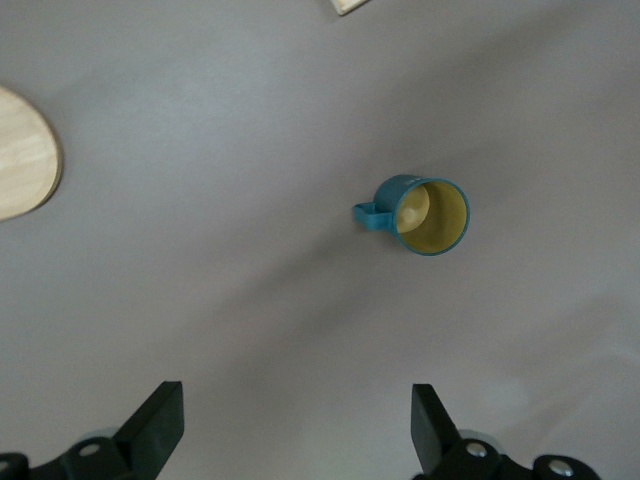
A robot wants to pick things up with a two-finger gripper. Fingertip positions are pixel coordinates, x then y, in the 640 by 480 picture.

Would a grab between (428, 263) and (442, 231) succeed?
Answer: No

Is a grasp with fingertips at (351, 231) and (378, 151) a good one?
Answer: No

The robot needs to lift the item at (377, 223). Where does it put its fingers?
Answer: [[389, 244], [420, 168]]

